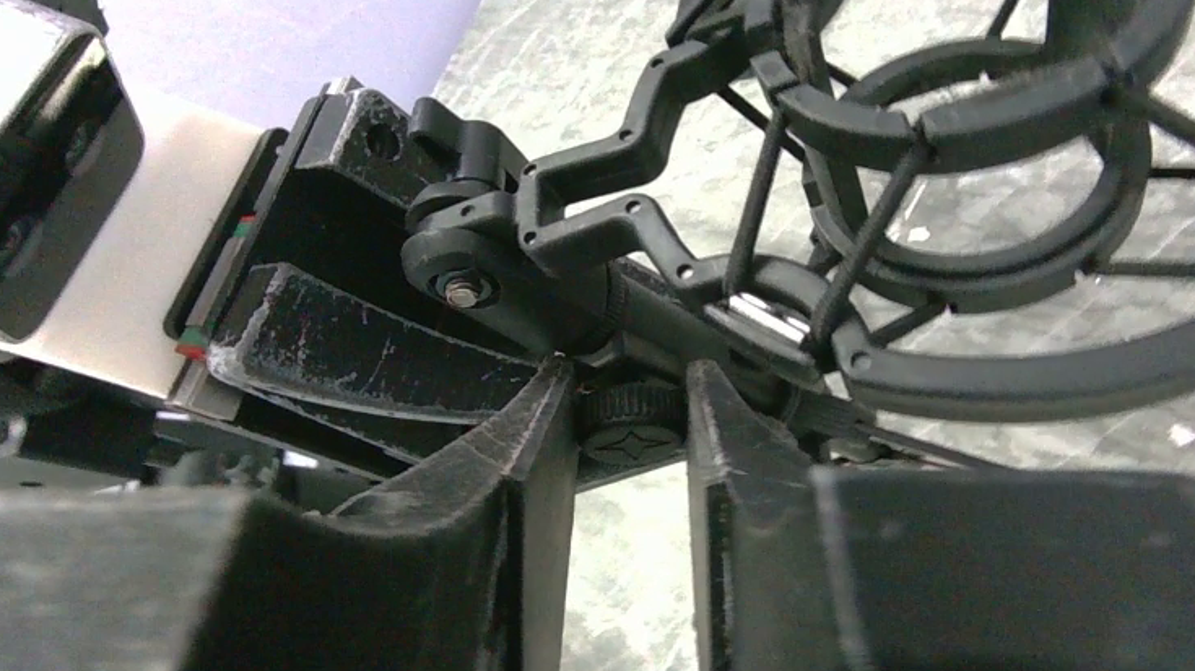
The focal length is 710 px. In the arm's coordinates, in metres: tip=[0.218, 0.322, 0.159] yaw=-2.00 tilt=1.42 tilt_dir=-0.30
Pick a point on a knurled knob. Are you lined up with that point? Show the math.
Knurled knob: pixel (634, 423)
Where the gripper would land if it went straight down: (639, 374)
Offset right in the picture ≈ 0.005 m
Offset up in the picture ≈ -0.013 m
Picture right, in the arm's axes = (cos(yaw), sin(yaw)) = (cos(-2.00), sin(-2.00)) = (-0.416, -0.909)
Picture up, in the arm's axes = (-sin(yaw), cos(yaw)) = (0.909, -0.416)
Move = offset right · picture right + offset up · picture up = 0.005 · (-0.416, -0.909) + (-0.013) · (0.909, -0.416) = (-0.014, 0.001) m
New position = tip + move = (0.218, 0.322) + (-0.014, 0.001) = (0.204, 0.323) m
Length of the move = √((-0.014)² + 0.001²) = 0.014 m
Lined up (within 0.02 m)? 0.014 < 0.02, so yes
